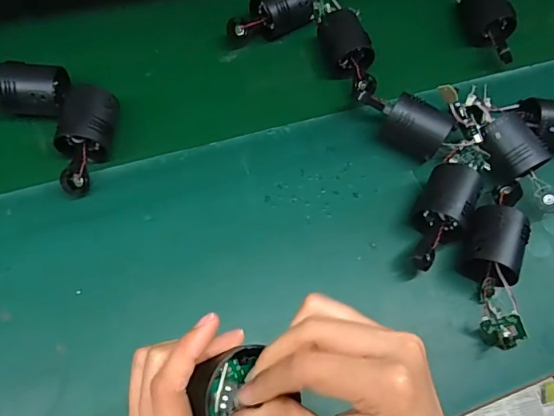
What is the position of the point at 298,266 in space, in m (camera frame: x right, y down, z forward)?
(0.022, 0.060, 0.455)

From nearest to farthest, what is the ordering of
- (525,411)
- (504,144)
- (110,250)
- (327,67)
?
(110,250) → (504,144) → (327,67) → (525,411)

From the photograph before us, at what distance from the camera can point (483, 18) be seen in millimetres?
615

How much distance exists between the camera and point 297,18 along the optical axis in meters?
0.588

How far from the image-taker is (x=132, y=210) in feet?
1.518

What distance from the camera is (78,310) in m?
0.410

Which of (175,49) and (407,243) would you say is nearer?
(407,243)

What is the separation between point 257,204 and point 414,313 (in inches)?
7.66

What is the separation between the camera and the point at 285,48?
1.951 ft

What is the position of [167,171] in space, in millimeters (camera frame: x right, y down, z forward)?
(-120, -40, 488)

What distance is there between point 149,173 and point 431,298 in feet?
1.063

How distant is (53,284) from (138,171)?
0.143 m

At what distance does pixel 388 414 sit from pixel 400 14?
0.722 m

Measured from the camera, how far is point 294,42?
59.6cm

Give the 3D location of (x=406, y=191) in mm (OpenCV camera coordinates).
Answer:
(144, -18, 498)

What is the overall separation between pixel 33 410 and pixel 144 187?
22.6 cm

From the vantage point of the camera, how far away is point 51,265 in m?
0.430

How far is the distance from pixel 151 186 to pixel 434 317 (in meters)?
0.321

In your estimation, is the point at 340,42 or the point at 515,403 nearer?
the point at 340,42

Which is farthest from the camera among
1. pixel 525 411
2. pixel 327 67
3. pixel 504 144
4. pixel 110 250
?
pixel 525 411

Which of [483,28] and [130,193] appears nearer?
[130,193]

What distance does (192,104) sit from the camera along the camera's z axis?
56.4 centimetres

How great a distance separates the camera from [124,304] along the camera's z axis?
1.361 ft
